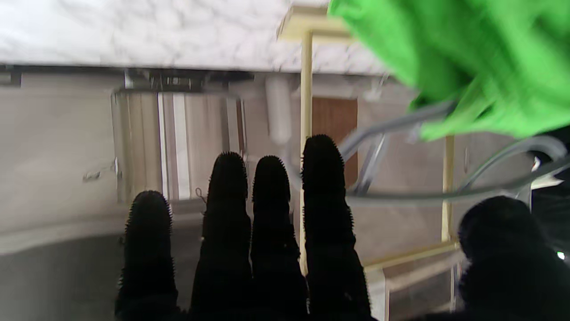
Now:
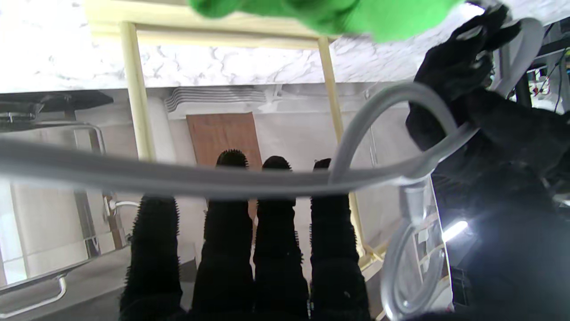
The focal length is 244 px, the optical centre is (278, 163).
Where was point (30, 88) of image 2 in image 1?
[210, 65]
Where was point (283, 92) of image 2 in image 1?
[388, 82]
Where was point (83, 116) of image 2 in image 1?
[233, 88]
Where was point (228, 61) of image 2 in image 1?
[354, 54]
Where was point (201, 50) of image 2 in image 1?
[340, 46]
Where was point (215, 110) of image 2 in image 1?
[326, 94]
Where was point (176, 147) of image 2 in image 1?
[292, 121]
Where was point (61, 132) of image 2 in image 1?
[219, 99]
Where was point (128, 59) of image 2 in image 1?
[305, 57]
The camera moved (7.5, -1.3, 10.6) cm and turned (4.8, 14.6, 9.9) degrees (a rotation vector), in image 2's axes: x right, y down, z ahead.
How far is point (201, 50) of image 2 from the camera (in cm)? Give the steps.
Same point in image 1: (340, 46)
Lens distortion: small
With the camera's turn undone = (340, 46) rotated by (-4.8, -14.6, -9.9) degrees = (258, 69)
Parallax in x = 258 − 201 = 57 px
Pixels from centre = 258 − 278 = -20 px
Depth = (focal length × move right − pixels from centre × move ahead) ÷ parallax = (244 × 7.5 − (-20) × 10.6) ÷ 57 = (1830 − (-212)) ÷ 57 = 2042 ÷ 57 = 35.8 cm
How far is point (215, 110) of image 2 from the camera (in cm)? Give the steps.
Same point in image 1: (326, 94)
Lens distortion: small
With the camera's turn undone = (326, 94) rotated by (-4.8, -14.6, -9.9) degrees = (253, 115)
Parallax in x = 253 − 215 = 38 px
Pixels from centre = 253 − 278 = -25 px
Depth = (focal length × move right − pixels from centre × move ahead) ÷ parallax = (244 × 7.5 − (-25) × 10.6) ÷ 38 = (1830 − (-265)) ÷ 38 = 2095 ÷ 38 = 55.1 cm
